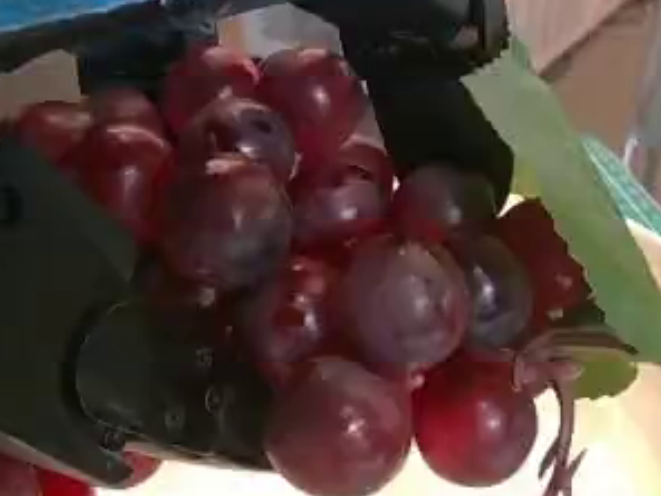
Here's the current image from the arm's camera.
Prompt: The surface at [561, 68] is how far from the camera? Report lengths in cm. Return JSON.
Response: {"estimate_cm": 220}

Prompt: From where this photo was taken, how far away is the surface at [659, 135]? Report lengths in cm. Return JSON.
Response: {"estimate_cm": 112}

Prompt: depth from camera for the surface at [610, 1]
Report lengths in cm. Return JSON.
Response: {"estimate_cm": 237}

